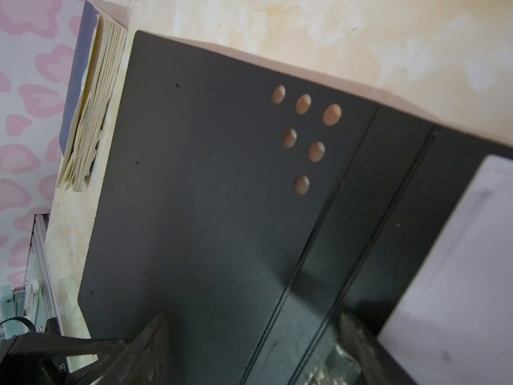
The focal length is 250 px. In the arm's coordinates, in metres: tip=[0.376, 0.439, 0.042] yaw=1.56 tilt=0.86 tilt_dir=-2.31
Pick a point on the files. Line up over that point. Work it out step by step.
Files: pixel (511, 273)
Spot straight below the gripper: (282, 310)
Offset right in the picture ≈ 0.074 m
Offset up in the picture ≈ 0.028 m
Picture right, in the arm's axes = (cos(yaw), sin(yaw)) = (cos(1.56), sin(1.56)) = (0.011, 1.000)
Picture up, in the arm's axes = (-sin(yaw), cos(yaw)) = (-1.000, 0.011)
Move = offset right * picture right + offset up * picture up = 0.074 * (0.011, 1.000) + 0.028 * (-1.000, 0.011) = (-0.027, 0.074) m
New position = tip + move = (0.376, 0.439) + (-0.027, 0.074) = (0.349, 0.513) m
Length of the move = sqrt((-0.027)^2 + 0.074^2) = 0.079 m
Already lined up (within 0.02 m)? 0.079 >= 0.02, so no
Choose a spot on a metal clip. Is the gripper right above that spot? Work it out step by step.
Metal clip: pixel (329, 379)
Spot straight below the gripper: (282, 310)
Offset right in the picture ≈ 0.021 m
Offset up in the picture ≈ -0.020 m
Picture right, in the arm's axes = (cos(yaw), sin(yaw)) = (cos(1.56), sin(1.56)) = (0.011, 1.000)
Picture up, in the arm's axes = (-sin(yaw), cos(yaw)) = (-1.000, 0.011)
Move = offset right * picture right + offset up * picture up = 0.021 * (0.011, 1.000) + (-0.020) * (-1.000, 0.011) = (0.020, 0.021) m
New position = tip + move = (0.376, 0.439) + (0.020, 0.021) = (0.396, 0.460) m
Length of the move = sqrt(0.020^2 + 0.021^2) = 0.029 m
Lined up (within 0.02 m)? 0.029 >= 0.02, so no
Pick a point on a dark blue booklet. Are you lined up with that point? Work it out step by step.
Dark blue booklet: pixel (82, 83)
Spot straight below the gripper: (282, 310)
Offset right in the picture ≈ -0.227 m
Offset up in the picture ≈ 0.162 m
Picture right, in the arm's axes = (cos(yaw), sin(yaw)) = (cos(1.56), sin(1.56)) = (0.011, 1.000)
Picture up, in the arm's axes = (-sin(yaw), cos(yaw)) = (-1.000, 0.011)
Move = offset right * picture right + offset up * picture up = -0.227 * (0.011, 1.000) + 0.162 * (-1.000, 0.011) = (-0.164, -0.225) m
New position = tip + move = (0.376, 0.439) + (-0.164, -0.225) = (0.212, 0.214) m
Length of the move = sqrt((-0.164)^2 + (-0.225)^2) = 0.278 m
Lined up (within 0.02 m)? 0.278 >= 0.02, so no
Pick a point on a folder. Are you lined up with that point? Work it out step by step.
Folder: pixel (207, 197)
Spot straight below the gripper: (282, 310)
Offset right in the picture ≈ -0.052 m
Offset up in the picture ≈ 0.049 m
Picture right, in the arm's axes = (cos(yaw), sin(yaw)) = (cos(1.56), sin(1.56)) = (0.011, 1.000)
Picture up, in the arm's axes = (-sin(yaw), cos(yaw)) = (-1.000, 0.011)
Move = offset right * picture right + offset up * picture up = -0.052 * (0.011, 1.000) + 0.049 * (-1.000, 0.011) = (-0.050, -0.051) m
New position = tip + move = (0.376, 0.439) + (-0.050, -0.051) = (0.326, 0.388) m
Length of the move = sqrt((-0.050)^2 + (-0.051)^2) = 0.071 m
Lined up (within 0.02 m)? 0.071 >= 0.02, so no
